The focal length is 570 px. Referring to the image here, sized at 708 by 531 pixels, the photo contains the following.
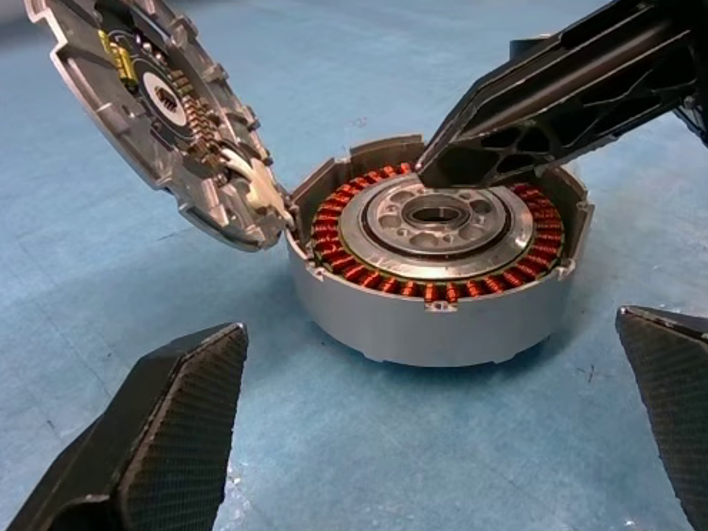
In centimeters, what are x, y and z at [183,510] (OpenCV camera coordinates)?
(-2.3, 3.3, 7.6)

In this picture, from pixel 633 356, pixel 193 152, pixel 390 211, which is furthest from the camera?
pixel 390 211

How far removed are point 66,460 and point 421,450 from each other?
9.5 cm

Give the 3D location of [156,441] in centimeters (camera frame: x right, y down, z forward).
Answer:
(-2.4, 2.1, 6.9)

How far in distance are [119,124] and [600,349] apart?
0.465 ft

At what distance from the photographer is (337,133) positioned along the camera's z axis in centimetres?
27.8

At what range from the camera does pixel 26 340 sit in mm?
180

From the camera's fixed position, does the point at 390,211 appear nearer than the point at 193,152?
No

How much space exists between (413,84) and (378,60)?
45 millimetres

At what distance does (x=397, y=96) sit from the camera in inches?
12.23

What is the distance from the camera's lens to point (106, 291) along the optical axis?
0.643ft

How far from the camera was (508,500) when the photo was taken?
0.132 m

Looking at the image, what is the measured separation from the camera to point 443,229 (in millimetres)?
166

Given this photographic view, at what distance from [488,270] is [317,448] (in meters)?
0.066

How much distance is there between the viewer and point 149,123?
12.3cm

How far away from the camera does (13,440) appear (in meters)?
0.152

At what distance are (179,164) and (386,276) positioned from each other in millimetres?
63

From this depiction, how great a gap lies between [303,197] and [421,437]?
0.271 ft

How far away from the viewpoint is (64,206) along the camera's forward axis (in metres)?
0.238

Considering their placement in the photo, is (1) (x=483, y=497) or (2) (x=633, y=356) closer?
(2) (x=633, y=356)

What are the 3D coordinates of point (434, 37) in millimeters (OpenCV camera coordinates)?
(56, -158, 384)

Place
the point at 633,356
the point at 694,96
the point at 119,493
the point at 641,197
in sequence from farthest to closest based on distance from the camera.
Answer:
1. the point at 641,197
2. the point at 694,96
3. the point at 633,356
4. the point at 119,493
